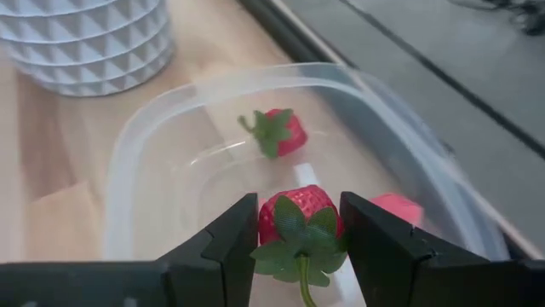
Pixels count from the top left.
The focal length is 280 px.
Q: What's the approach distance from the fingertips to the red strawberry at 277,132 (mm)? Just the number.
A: 69
